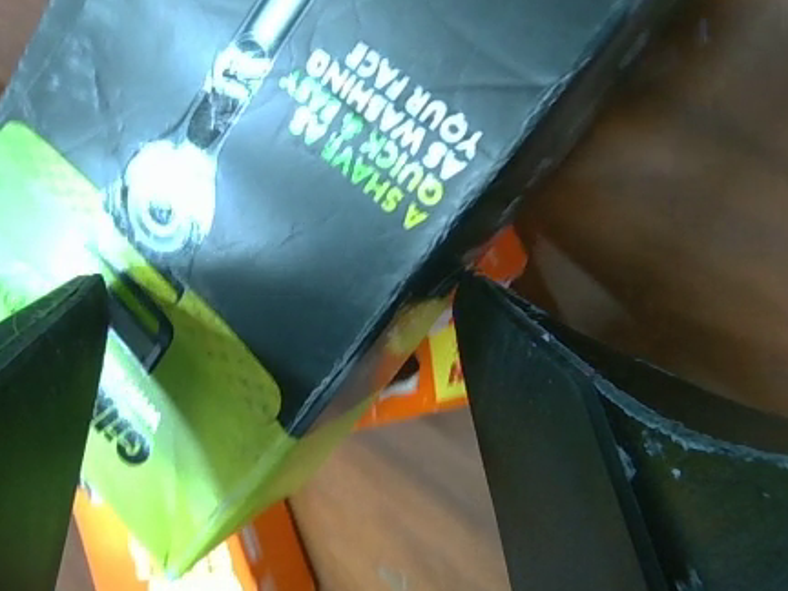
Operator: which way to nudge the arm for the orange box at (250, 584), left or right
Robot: To line up with the orange box at (250, 584), the gripper must shift left.
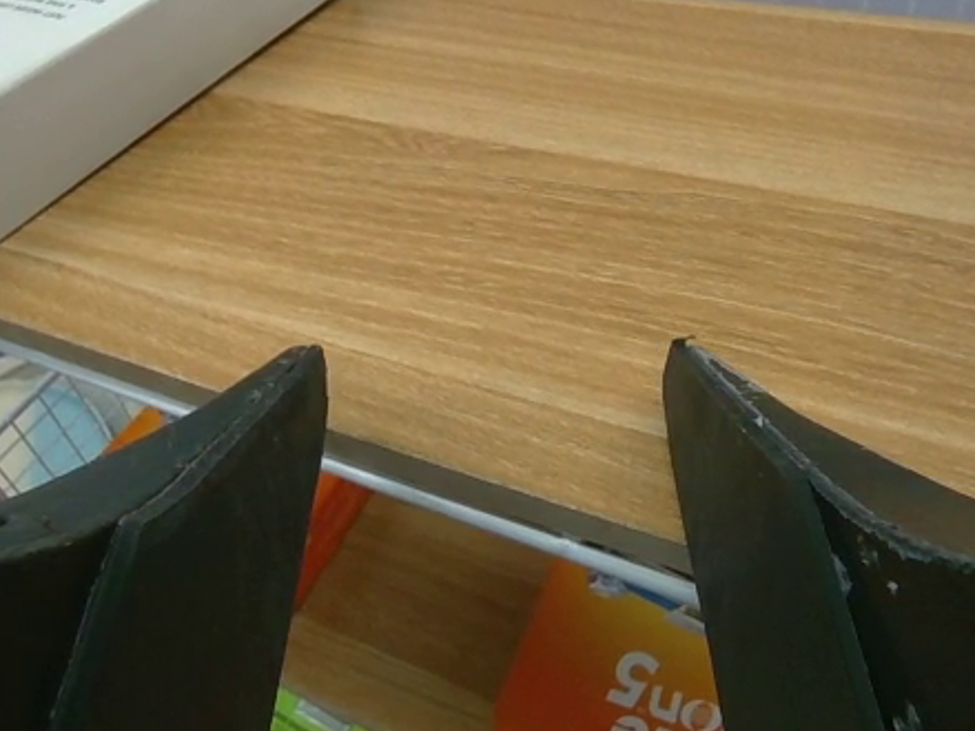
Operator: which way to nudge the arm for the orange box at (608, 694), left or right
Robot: To line up with the orange box at (608, 694), the gripper must shift right.
